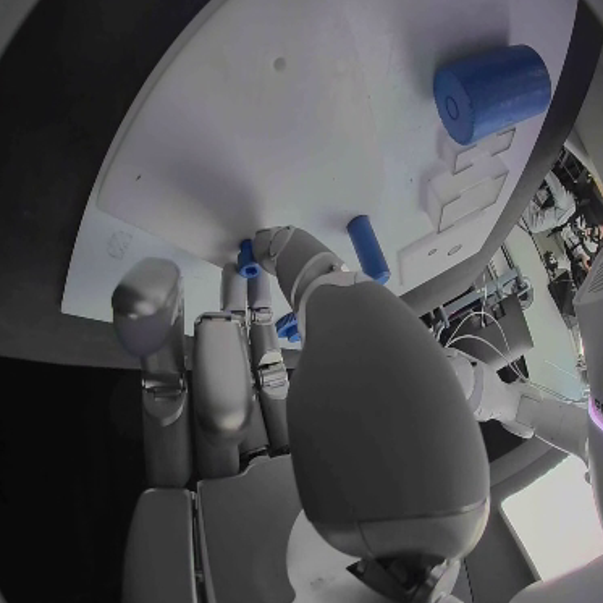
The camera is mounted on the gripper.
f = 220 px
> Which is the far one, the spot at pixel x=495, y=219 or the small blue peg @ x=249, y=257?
The spot at pixel x=495, y=219.
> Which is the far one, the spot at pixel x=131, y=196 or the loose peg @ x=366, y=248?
The loose peg @ x=366, y=248.
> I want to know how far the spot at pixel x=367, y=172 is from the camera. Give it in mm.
Approx. 106 mm.
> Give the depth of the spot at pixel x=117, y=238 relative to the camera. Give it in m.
Approx. 0.09 m.
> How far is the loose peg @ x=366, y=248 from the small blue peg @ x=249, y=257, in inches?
Approx. 3 in.
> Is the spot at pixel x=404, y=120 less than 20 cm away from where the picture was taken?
Yes.
